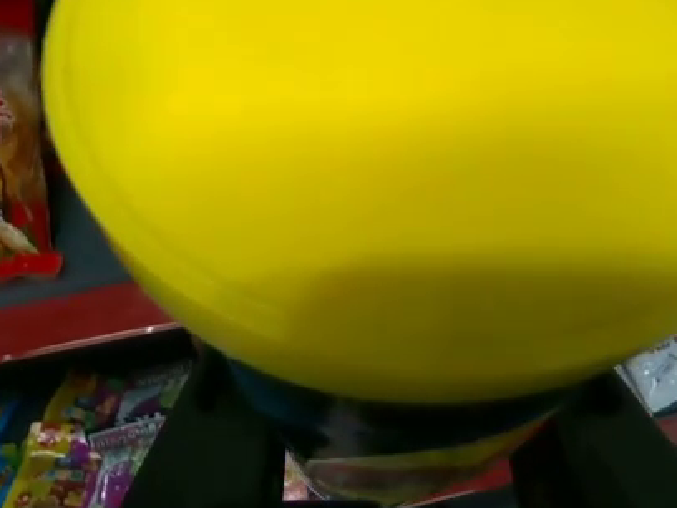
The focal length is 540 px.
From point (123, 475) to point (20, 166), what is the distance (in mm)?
439

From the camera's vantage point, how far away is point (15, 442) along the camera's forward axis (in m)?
0.779

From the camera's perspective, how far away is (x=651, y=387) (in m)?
0.708

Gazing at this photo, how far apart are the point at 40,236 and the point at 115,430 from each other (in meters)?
0.422

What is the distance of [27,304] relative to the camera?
0.390 meters

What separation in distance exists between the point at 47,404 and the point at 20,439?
0.188 feet

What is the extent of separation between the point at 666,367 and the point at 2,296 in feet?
2.530

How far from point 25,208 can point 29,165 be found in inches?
1.59

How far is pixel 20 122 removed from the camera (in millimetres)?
439

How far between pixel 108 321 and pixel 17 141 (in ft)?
0.552

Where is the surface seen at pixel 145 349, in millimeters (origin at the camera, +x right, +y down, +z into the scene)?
(-305, 152, 859)

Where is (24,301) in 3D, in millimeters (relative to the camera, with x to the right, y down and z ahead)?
(-226, 34, 392)

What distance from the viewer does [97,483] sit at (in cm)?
69.9

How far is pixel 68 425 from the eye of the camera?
770mm

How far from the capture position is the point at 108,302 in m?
0.388

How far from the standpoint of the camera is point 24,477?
0.728 meters

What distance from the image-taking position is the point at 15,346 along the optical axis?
0.393 metres

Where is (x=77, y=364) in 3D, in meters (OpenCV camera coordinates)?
(-0.413, 0.175, 0.858)
